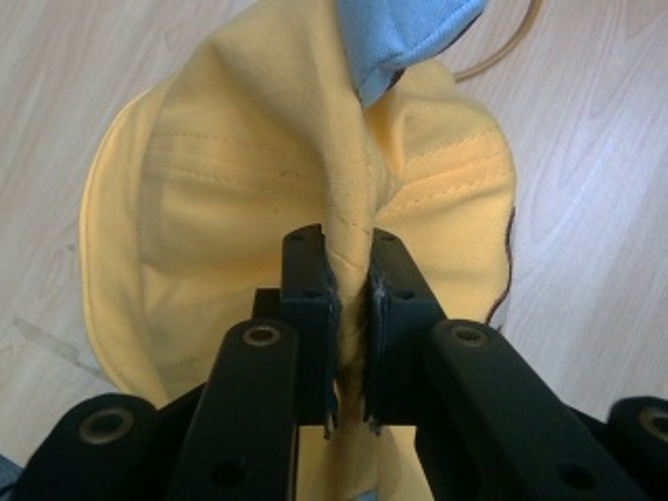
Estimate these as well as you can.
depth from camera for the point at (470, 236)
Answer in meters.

0.16

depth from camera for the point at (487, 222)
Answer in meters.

0.16

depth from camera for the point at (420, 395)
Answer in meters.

0.08

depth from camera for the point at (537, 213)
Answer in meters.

0.29

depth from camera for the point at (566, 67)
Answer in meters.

0.30

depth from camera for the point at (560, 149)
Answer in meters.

0.30

